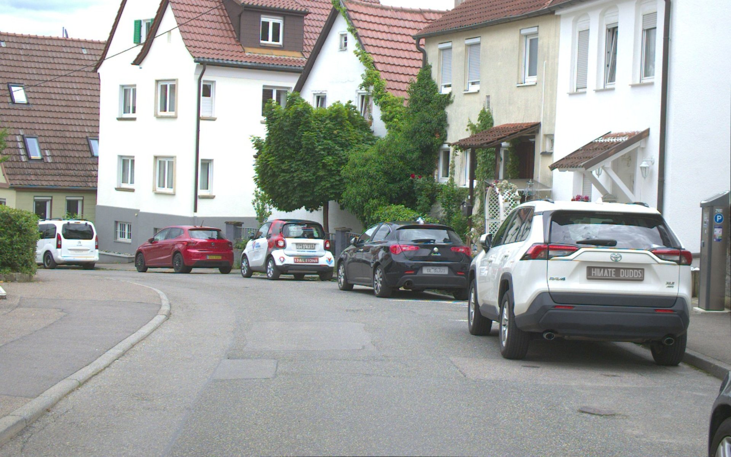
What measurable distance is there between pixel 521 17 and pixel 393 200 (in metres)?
6.62

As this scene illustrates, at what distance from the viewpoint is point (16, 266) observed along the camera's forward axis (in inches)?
886

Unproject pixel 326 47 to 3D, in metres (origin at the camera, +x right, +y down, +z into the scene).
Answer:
(-1.18, -5.63, 41.98)

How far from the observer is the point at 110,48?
6286 centimetres

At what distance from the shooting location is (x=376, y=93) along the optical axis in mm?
40560

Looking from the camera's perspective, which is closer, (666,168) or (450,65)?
(666,168)

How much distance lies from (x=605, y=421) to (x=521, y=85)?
71.7 ft

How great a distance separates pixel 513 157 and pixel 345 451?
24.0m

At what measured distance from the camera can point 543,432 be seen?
904 centimetres

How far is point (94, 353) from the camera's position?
12564mm

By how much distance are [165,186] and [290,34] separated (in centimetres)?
751

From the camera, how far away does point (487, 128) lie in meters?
32.5

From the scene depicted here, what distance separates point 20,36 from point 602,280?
51.6 meters

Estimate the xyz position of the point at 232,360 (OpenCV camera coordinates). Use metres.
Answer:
(-1.29, 1.35, 12.95)

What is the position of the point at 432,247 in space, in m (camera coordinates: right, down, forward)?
(1.26, 0.43, 23.75)

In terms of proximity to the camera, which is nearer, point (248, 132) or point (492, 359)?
point (492, 359)

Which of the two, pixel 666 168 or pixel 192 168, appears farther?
pixel 192 168

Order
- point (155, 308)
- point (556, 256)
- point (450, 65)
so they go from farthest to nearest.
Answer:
point (450, 65) → point (155, 308) → point (556, 256)

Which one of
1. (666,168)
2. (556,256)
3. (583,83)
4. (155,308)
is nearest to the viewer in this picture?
(556,256)

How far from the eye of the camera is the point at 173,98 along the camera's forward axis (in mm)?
49183

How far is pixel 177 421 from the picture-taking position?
910 centimetres

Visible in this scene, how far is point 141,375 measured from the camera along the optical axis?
1154cm

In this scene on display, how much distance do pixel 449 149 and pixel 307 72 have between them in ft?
52.8
